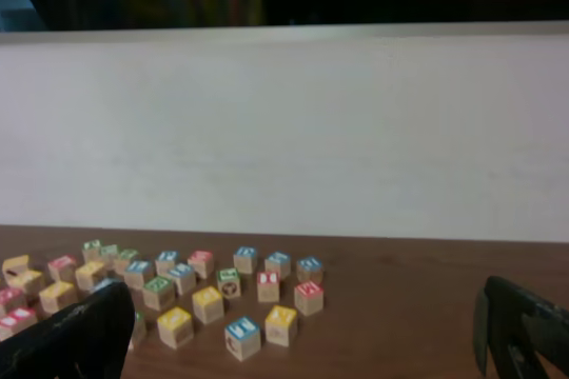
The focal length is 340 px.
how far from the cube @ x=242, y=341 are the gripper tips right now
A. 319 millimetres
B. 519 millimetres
A
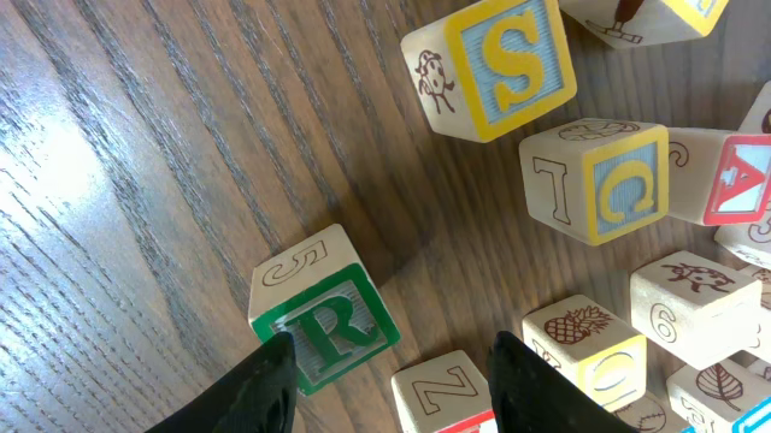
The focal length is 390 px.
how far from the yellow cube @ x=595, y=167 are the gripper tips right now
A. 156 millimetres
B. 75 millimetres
B
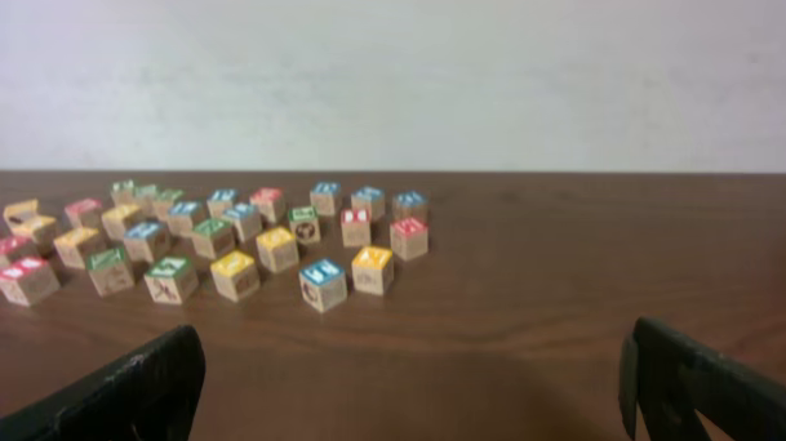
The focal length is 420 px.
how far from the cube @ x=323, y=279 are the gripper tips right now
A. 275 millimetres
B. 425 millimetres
A
